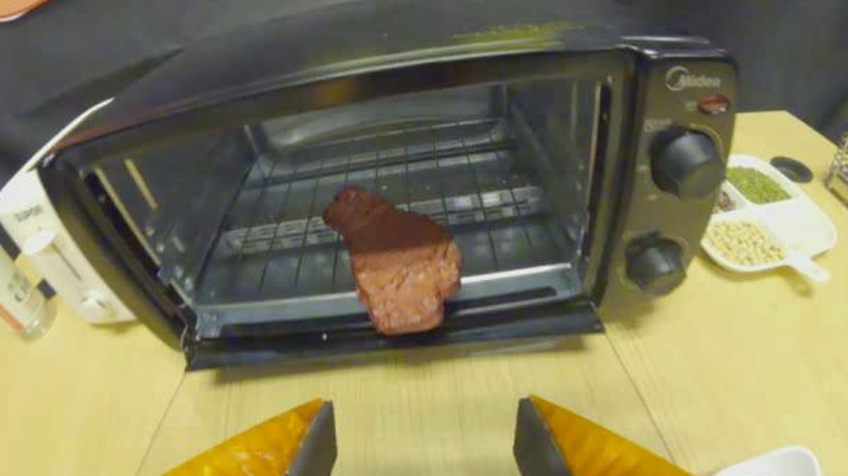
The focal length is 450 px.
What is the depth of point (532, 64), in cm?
15.3
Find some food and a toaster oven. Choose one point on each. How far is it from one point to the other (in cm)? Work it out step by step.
Food: pixel (396, 260), depth ≈ 24.1 cm
Toaster oven: pixel (421, 184), depth ≈ 35.4 cm
Difference across the image ≈ 6.2 cm
Depth difference = 35.4 - 24.1 = 11.3 cm
Straight-line distance = √(difference across the image² + depth difference²) = √(6.2² + 11.3²) = 12.9 cm
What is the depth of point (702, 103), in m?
0.16
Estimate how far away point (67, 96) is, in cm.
40.9
